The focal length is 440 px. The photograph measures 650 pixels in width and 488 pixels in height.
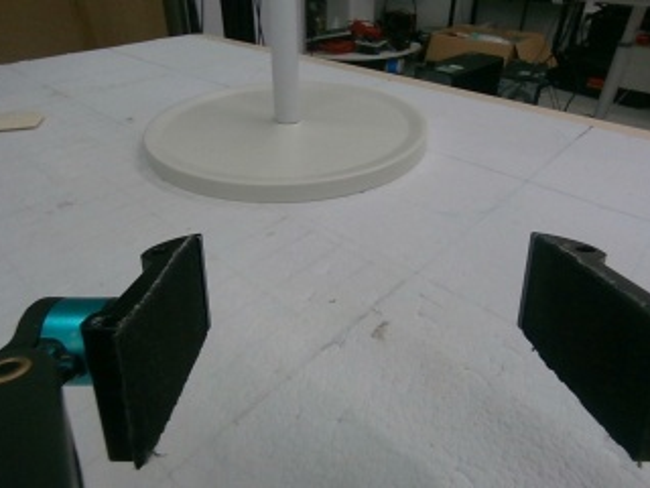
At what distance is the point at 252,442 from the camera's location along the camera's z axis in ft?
0.448

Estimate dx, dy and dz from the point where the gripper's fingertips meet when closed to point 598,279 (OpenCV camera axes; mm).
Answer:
(41, 0, -34)

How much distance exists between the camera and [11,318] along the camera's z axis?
180mm

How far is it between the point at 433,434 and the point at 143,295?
0.106 m

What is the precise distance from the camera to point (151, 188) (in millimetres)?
272

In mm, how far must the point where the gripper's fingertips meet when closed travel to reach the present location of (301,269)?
97

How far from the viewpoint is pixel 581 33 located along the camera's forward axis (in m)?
2.553

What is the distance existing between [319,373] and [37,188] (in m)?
0.226

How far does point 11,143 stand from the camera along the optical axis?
333mm

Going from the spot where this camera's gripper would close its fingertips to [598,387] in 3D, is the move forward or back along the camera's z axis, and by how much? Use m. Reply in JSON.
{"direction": "back", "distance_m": 0.033}

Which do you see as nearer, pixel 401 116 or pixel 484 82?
pixel 401 116

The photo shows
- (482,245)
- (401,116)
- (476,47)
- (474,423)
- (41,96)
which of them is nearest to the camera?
(474,423)

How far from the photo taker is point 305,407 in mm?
147

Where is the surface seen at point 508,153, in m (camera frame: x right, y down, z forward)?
(0.130, -0.064, 0.314)

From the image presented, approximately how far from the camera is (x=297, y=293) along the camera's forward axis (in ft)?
0.633

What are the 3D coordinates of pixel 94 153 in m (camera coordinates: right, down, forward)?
(-0.167, -0.065, 0.316)

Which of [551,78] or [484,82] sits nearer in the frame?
[484,82]

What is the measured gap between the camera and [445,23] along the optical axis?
10.274 feet

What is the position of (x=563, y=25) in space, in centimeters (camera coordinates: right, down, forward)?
(136.9, -125.4, 253.2)

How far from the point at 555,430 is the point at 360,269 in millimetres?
99

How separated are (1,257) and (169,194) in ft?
0.299

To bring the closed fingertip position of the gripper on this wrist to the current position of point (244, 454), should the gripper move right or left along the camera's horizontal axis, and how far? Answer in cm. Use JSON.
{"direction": "left", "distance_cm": 3.2}

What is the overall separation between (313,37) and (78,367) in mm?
2996

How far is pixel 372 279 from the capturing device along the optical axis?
201mm

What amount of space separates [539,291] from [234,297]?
0.419ft

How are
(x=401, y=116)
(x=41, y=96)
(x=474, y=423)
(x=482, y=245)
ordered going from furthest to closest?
(x=41, y=96) → (x=401, y=116) → (x=482, y=245) → (x=474, y=423)

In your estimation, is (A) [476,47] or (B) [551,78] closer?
(A) [476,47]
